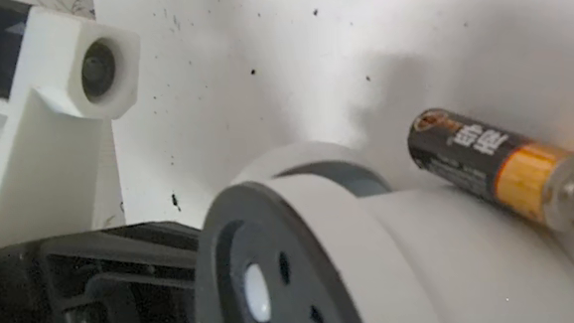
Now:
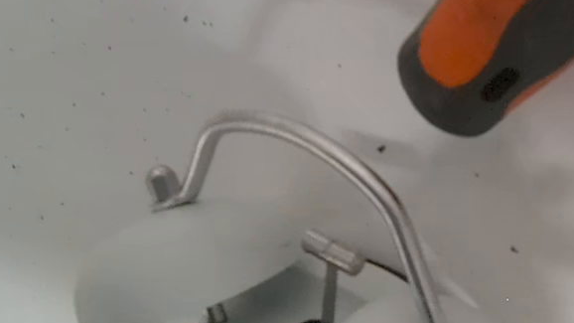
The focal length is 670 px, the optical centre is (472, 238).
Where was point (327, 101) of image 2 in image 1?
out of view
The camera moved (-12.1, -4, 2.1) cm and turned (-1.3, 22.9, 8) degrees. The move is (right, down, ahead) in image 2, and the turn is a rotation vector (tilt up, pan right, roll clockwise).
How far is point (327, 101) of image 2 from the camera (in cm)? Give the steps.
In image 1: out of view, so can't triangulate
Depth by eye ≈ 16.2 cm
